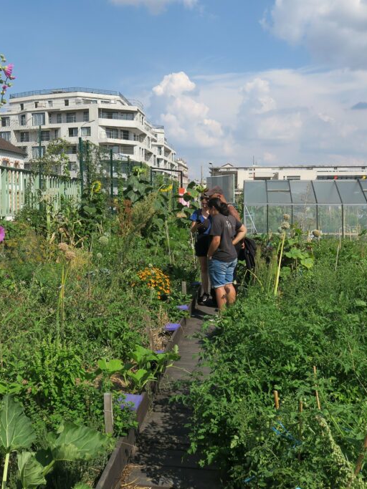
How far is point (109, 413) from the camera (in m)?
3.148
